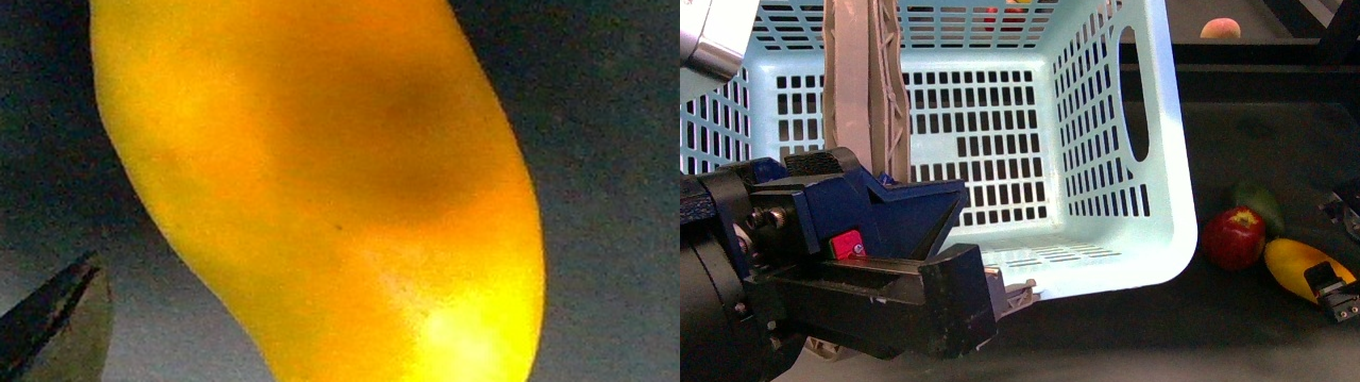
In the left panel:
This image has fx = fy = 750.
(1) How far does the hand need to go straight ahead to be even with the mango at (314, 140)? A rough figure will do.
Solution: 1 centimetre
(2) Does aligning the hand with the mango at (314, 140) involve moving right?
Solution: No
